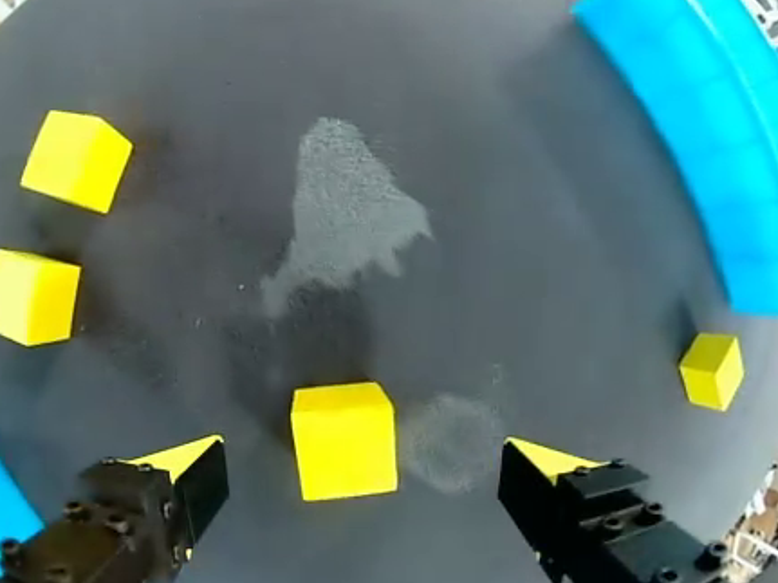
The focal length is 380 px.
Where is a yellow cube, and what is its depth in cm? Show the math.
Position in the image: (342, 423)
Edges: (295, 446), (394, 436)
Size in the image = sqrt((394 - 295)^2 + (446 - 436)^2) = 100 px
True size: about 2.9 cm
Depth = focal length * true size / size in the image = 380 * 2.9 / 100 = 11.0 cm
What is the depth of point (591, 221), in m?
0.15
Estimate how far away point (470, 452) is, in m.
0.14
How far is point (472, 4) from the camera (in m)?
0.14
